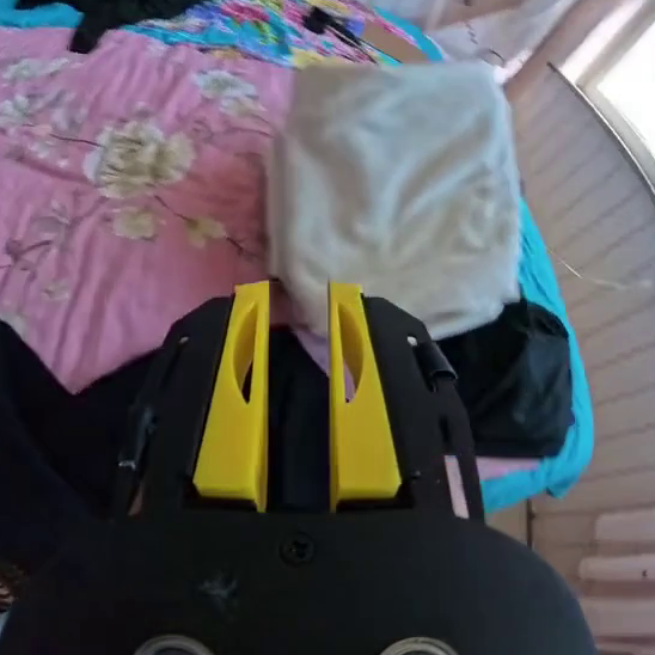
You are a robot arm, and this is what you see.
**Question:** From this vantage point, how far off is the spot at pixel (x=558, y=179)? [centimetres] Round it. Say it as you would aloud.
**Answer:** One hundred fifty-six centimetres

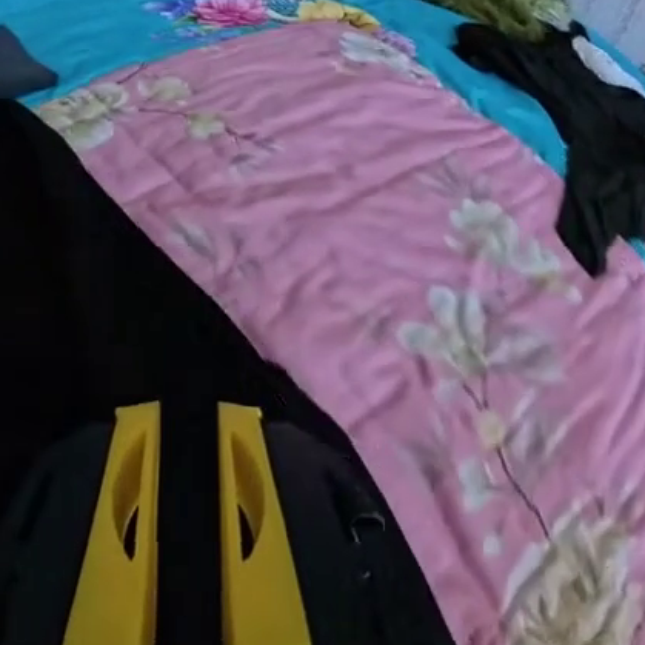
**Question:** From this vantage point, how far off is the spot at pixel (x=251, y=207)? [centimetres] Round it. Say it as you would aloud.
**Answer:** Forty-eight centimetres

